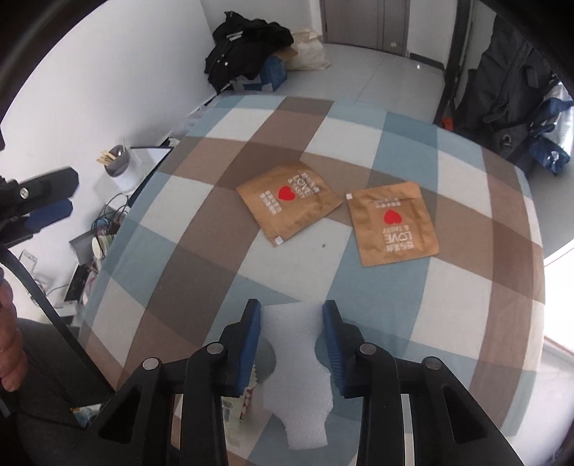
What's the distance between the white foam scrap near x=298, y=362 and point x=260, y=205?
Answer:
11.6 cm
Please compute the straight-line distance between point x=139, y=119 and point x=188, y=163.
Answer:
87.3 cm
What distance separates the white foam scrap near x=298, y=362 from the camera?
Answer:
10.7 cm
Could you check which is nearer to the camera, point x=139, y=119 or point x=160, y=301?
Answer:
point x=160, y=301
Can you see whether point x=188, y=163 or point x=291, y=300 is farther from the camera?
Answer:
point x=188, y=163
